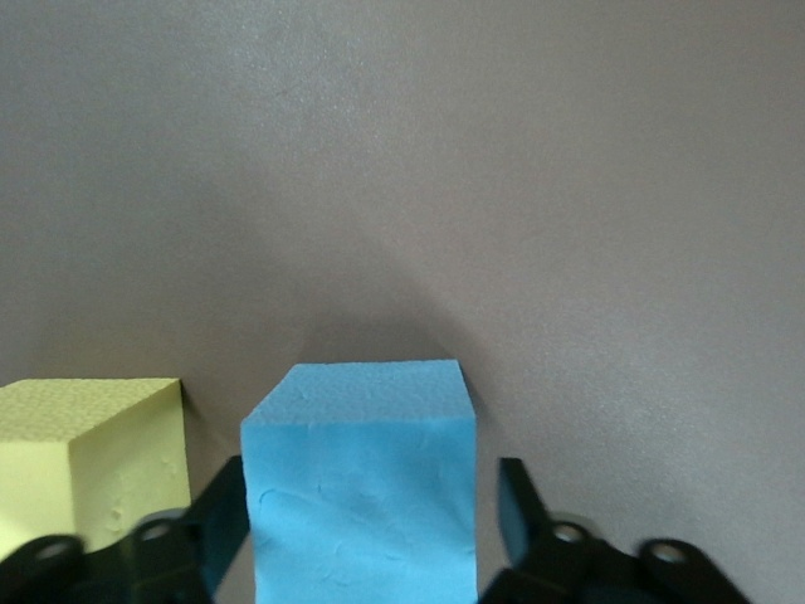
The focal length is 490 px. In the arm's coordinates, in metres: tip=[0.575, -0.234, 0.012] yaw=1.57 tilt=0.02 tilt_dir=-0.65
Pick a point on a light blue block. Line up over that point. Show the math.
Light blue block: at (361, 497)
Going straight down, the gripper lands at: (376, 491)
Gap right in the picture: about 0.000 m
Gap up in the picture: about 0.019 m
Picture right, in the arm's axes = (cos(yaw), sin(yaw)) = (cos(1.57), sin(1.57)) = (0.001, 1.000)
Picture up, in the arm's axes = (-sin(yaw), cos(yaw)) = (-1.000, 0.001)
Move = gap right * picture right + gap up * picture up = 0.000 * (0.001, 1.000) + 0.019 * (-1.000, 0.001) = (-0.019, 0.000) m
Target = tip + move = (0.575, -0.234) + (-0.019, 0.000) = (0.556, -0.234) m
Length of the move = sqrt((-0.019)^2 + 0.000^2) = 0.019 m
Lined up before the move (within 0.02 m)? 0.019 < 0.02, so yes
